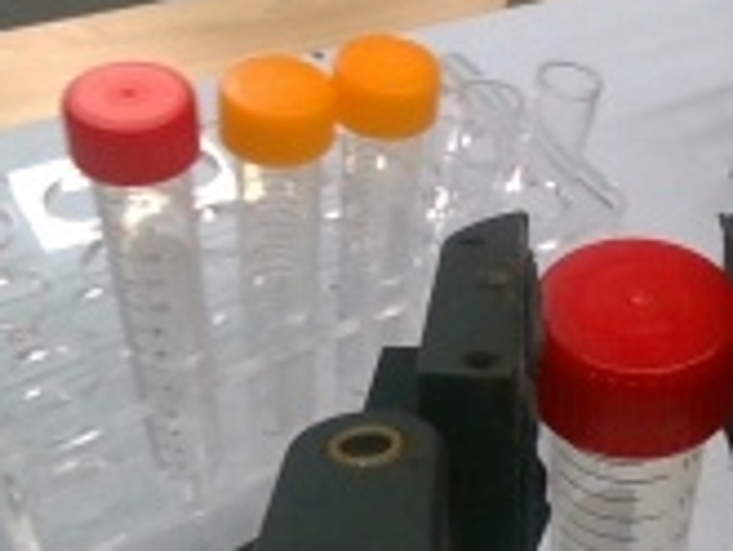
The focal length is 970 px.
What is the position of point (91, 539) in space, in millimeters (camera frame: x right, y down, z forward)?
(-57, 56, 217)

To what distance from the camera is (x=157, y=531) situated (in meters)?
0.246

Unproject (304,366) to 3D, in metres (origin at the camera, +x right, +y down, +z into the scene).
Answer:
(-0.013, 0.020, 0.220)

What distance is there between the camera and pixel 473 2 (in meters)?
0.507

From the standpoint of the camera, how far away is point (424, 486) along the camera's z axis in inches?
2.68

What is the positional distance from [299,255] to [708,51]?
1.045 ft

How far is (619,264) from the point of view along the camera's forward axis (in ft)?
0.350

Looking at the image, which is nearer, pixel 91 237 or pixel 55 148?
pixel 91 237

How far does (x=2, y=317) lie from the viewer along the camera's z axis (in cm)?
20.6

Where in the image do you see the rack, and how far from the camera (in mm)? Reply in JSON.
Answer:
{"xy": [11, 437], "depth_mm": 185}

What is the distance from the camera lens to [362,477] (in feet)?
0.228

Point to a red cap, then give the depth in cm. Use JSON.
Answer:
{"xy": [641, 348], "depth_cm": 9.3}

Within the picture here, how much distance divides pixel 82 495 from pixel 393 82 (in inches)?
4.29

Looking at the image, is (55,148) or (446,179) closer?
(446,179)

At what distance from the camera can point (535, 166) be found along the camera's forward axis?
250 millimetres

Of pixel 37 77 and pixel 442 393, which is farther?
pixel 37 77

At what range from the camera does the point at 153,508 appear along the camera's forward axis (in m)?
0.231

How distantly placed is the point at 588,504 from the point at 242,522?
160 millimetres
